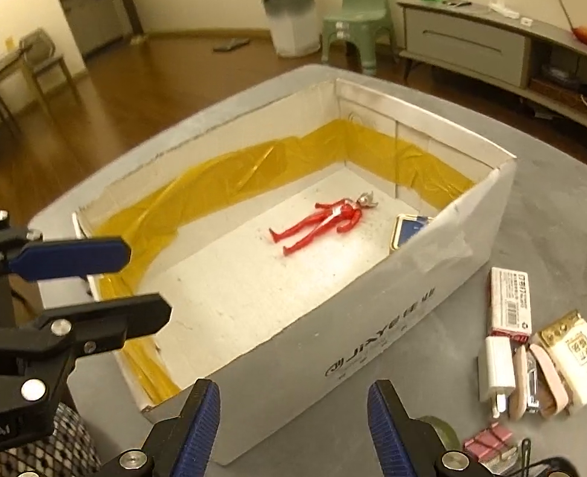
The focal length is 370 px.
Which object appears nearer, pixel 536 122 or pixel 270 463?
pixel 270 463

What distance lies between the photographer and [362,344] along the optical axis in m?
0.239

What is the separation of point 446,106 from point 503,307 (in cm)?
41.6

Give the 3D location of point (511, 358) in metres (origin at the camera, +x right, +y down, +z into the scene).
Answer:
(0.162, 0.083, 0.231)

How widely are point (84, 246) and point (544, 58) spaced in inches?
70.79

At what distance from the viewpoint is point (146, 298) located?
13.4cm

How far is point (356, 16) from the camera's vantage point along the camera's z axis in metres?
1.753

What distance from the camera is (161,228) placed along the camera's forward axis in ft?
1.189

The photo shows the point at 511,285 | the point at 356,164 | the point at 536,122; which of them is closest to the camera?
the point at 511,285

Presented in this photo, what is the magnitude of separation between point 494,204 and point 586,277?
6.41 inches

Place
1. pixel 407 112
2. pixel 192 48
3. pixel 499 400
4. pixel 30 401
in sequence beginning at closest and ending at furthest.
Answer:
pixel 30 401
pixel 499 400
pixel 407 112
pixel 192 48

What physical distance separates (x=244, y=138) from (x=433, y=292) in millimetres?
231

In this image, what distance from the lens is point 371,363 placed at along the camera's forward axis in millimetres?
280

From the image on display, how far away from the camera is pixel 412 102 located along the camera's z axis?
23.20 inches

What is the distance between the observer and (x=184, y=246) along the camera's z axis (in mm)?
390

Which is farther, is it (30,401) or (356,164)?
(356,164)

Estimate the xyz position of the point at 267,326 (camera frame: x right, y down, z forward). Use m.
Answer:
(-0.023, 0.077, 0.318)

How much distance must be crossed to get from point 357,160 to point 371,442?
1.026 ft

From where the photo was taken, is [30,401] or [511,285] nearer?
[30,401]

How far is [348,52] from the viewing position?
2.114 m

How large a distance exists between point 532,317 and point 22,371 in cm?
35.6

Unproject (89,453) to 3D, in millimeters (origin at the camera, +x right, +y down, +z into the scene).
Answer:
(-163, 164, 225)

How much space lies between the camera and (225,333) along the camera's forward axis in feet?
1.049
